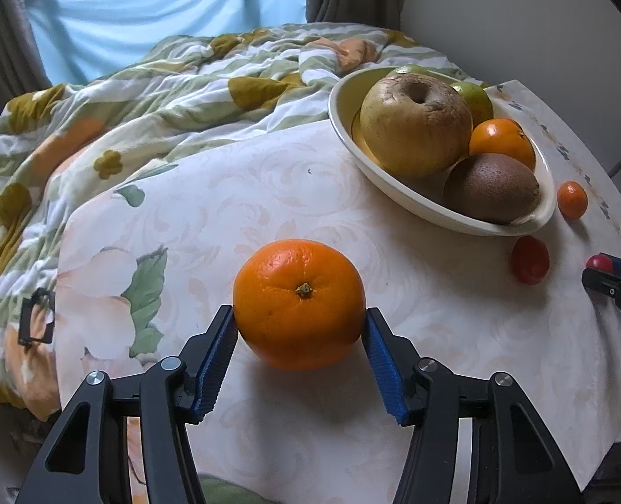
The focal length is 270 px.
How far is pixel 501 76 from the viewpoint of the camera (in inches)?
25.05

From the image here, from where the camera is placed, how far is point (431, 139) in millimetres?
127

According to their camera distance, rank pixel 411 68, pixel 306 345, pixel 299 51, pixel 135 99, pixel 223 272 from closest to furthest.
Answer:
pixel 306 345 → pixel 223 272 → pixel 411 68 → pixel 135 99 → pixel 299 51

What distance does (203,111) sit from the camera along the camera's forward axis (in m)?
0.48

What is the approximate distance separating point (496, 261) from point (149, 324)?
0.22 metres

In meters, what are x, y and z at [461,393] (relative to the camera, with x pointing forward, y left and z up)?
(0.066, -0.047, -0.044)

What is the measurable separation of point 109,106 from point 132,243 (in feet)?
2.03

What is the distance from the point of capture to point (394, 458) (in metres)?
0.10

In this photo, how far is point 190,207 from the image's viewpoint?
172mm

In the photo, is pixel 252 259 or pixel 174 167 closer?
pixel 252 259

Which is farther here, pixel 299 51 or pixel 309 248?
pixel 299 51

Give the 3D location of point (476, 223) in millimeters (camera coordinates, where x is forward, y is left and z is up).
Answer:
(126, -89, 15)

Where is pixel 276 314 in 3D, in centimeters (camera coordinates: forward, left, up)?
(9.5, 1.2, -2.2)

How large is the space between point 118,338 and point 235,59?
876 millimetres

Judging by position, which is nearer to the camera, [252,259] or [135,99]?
[252,259]

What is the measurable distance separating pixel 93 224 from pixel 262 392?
0.18m

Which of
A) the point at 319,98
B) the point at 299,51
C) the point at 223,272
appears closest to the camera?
the point at 223,272

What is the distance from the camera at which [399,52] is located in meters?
0.69

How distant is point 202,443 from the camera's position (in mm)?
104

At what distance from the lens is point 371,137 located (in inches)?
5.84

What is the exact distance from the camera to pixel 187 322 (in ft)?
0.44

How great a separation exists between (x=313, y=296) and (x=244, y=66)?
800 mm

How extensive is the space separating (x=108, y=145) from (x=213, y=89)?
260mm
